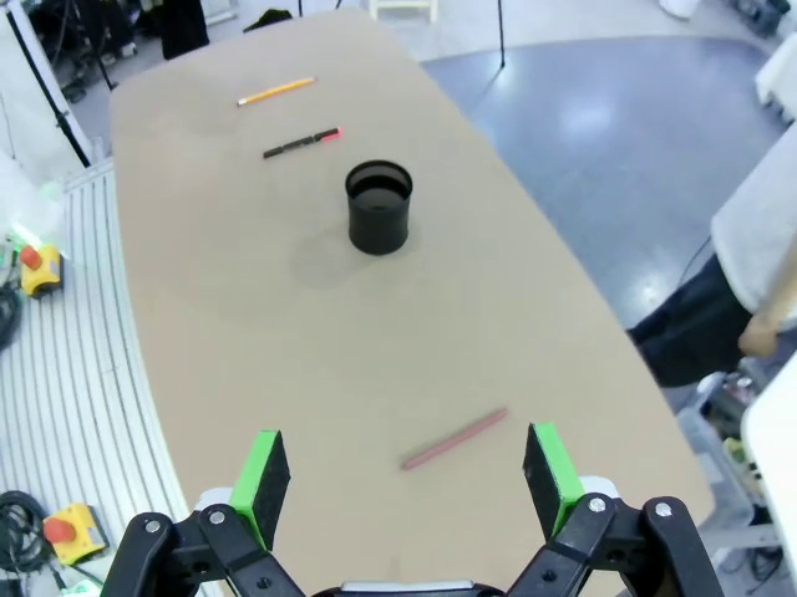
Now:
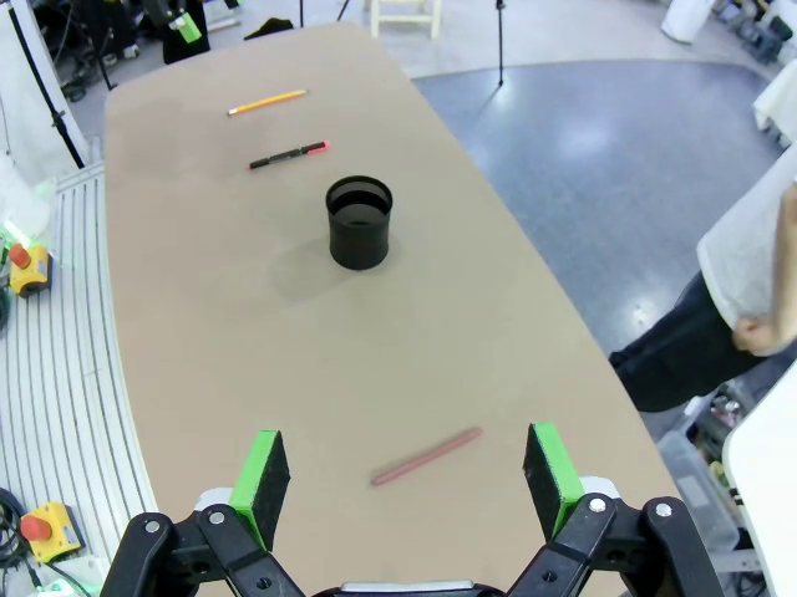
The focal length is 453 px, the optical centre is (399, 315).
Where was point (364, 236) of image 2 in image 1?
[384, 221]
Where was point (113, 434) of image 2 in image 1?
[135, 431]
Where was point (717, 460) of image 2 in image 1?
[732, 436]
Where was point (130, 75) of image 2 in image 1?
[130, 73]
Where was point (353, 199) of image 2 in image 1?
[372, 184]
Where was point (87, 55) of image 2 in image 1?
[85, 56]
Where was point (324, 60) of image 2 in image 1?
[330, 47]
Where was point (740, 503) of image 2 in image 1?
[759, 477]
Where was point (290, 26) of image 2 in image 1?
[289, 16]
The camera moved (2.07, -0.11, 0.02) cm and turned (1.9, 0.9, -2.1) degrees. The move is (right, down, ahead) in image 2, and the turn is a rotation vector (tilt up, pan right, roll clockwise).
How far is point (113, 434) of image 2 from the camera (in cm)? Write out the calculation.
In image 1: (135, 431)
Lens distortion: too large to triangulate
Depth ≈ 59.8 cm
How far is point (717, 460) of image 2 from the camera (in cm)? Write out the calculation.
In image 1: (732, 436)
Lens distortion: too large to triangulate
Depth ≈ 125.6 cm
